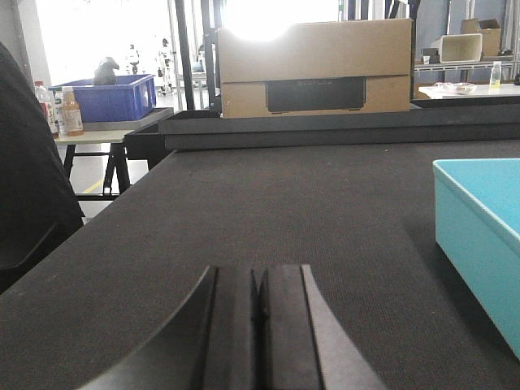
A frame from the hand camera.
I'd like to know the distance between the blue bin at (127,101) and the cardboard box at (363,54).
Just about 71.6 centimetres.
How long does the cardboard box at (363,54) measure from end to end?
Best guess, 46.4 centimetres.
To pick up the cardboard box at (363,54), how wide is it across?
It measures about 21.5 centimetres.
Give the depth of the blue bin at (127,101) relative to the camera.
Roughly 125.5 centimetres.
